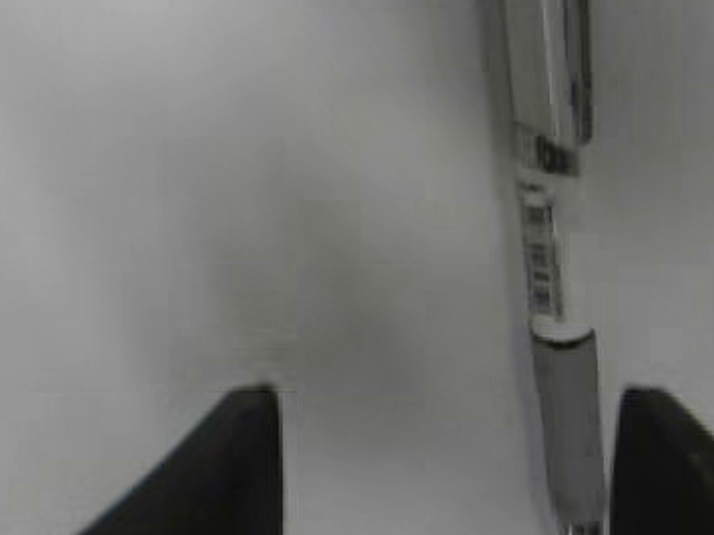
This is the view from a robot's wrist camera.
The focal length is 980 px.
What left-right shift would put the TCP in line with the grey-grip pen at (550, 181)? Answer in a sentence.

The lateral move that lines the hand up with the grey-grip pen at (550, 181) is 2 cm to the right.

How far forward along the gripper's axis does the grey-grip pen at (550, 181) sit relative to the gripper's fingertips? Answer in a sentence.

The gripper's remaining advance to be level with the grey-grip pen at (550, 181) is 7 cm.

